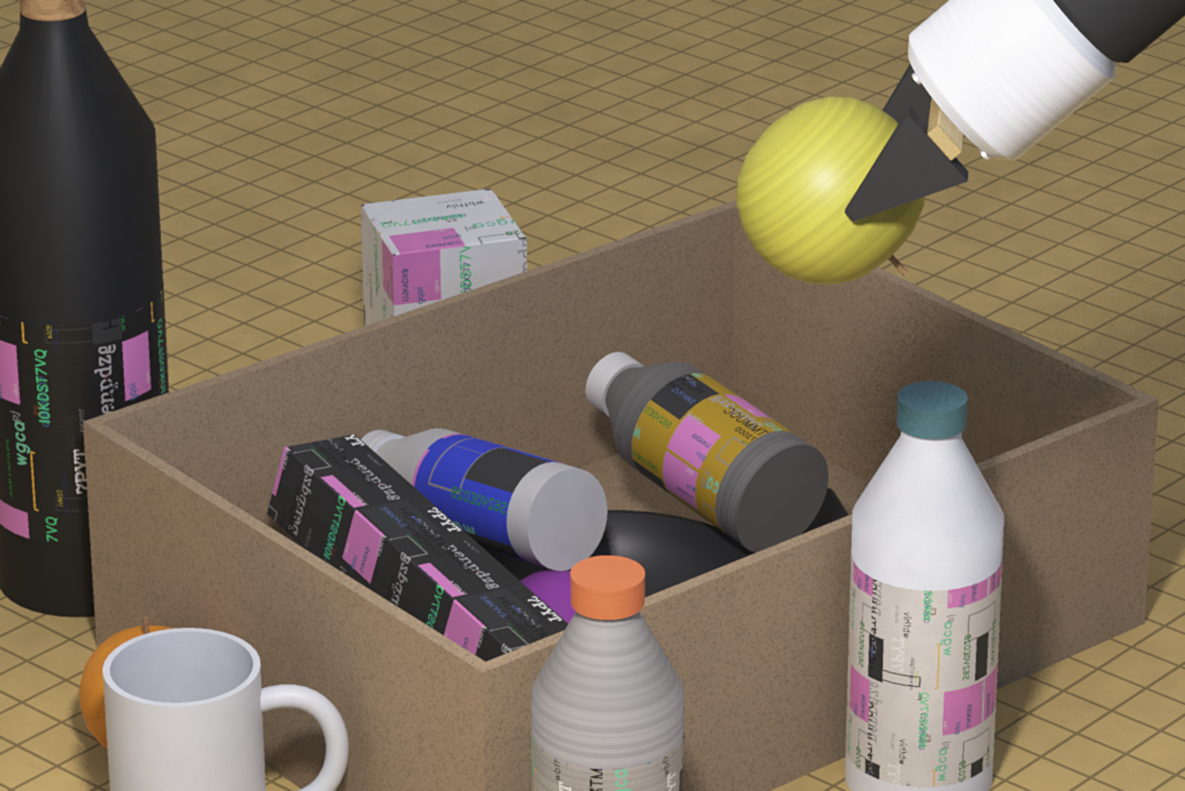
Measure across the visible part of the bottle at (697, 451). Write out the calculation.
Real span ≈ 5.6 cm
Opposite edges: (669, 493), (736, 395)
Span in the image = √((736 − 669)² + (493 − 395)²) = 119 px
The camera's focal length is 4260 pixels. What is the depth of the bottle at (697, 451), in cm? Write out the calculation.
Distance from the camera = focal length × real span / span in the image = 4260 × 5.6 / 119 = 200.5 cm
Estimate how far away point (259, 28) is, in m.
2.744
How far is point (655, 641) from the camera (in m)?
1.727
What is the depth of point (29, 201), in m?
1.954
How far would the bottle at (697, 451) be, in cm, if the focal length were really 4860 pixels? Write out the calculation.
Distance from the camera = focal length × real span / span in the image = 4860 × 5.6 / 119 = 228.7 cm
